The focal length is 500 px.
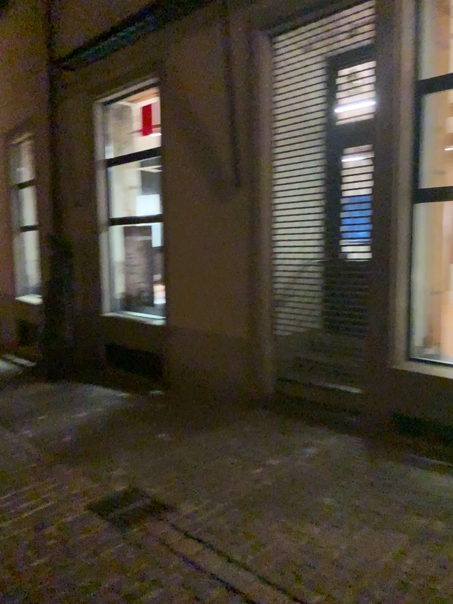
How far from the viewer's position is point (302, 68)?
180 inches

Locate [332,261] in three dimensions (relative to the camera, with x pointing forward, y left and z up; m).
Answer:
(4.59, -0.98, 0.31)

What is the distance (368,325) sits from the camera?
436 centimetres

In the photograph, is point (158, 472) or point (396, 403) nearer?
point (158, 472)

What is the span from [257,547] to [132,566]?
688 millimetres

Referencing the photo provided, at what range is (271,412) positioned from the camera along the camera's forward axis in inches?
196

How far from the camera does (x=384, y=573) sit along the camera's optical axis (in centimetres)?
253

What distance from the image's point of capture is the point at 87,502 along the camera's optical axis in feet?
11.4

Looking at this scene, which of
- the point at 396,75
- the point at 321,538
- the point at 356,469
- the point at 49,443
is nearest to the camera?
the point at 321,538

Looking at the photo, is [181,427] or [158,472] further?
[181,427]

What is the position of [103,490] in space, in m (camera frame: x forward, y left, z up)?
(3.63, 0.88, -1.41)

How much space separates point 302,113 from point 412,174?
122 centimetres

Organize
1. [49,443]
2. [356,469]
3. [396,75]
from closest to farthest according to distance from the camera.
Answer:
[356,469], [396,75], [49,443]

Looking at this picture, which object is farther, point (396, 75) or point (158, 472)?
point (396, 75)

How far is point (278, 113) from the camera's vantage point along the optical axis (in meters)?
4.83

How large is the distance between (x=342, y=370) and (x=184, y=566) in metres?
2.52

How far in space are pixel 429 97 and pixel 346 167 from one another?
89 cm

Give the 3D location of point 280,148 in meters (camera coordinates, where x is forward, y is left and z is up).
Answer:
(4.85, -0.53, 1.42)

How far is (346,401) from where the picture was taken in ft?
15.2

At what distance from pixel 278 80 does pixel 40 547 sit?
4.29 m

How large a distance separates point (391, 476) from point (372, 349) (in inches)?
46.9

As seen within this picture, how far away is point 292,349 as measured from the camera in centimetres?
498

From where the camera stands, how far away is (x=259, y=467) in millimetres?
3822
